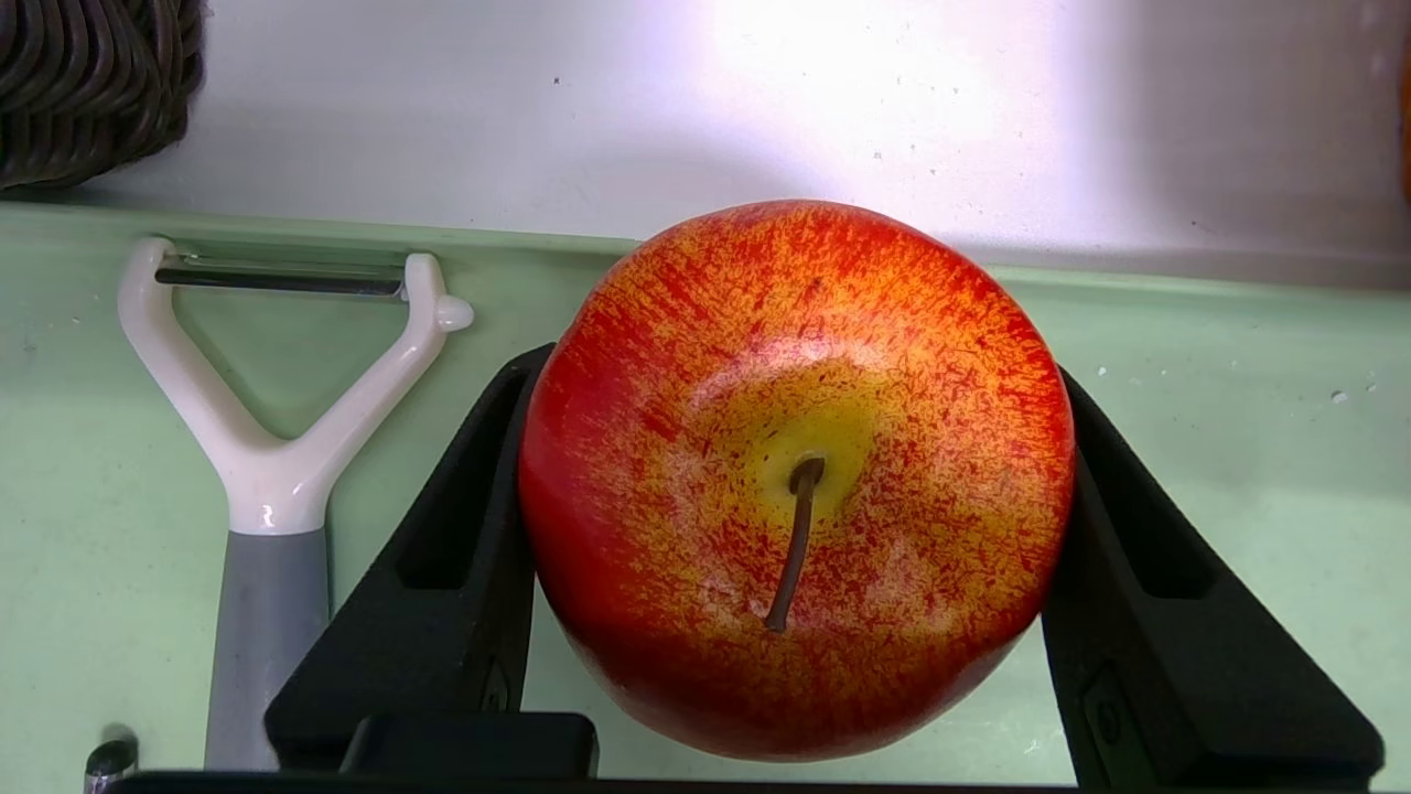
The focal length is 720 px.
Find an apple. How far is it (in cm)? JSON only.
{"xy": [795, 473], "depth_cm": 8.6}
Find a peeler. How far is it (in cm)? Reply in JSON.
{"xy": [275, 440], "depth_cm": 15.5}
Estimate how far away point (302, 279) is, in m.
0.156
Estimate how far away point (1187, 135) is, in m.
0.161
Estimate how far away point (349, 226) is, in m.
0.158
